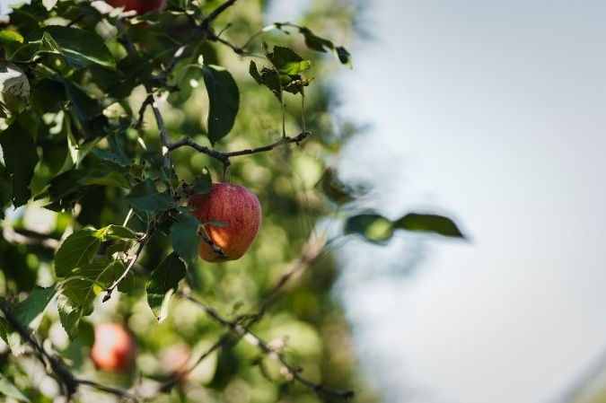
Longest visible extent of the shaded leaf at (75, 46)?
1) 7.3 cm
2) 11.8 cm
1
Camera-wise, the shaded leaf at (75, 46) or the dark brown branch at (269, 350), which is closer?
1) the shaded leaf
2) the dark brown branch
1
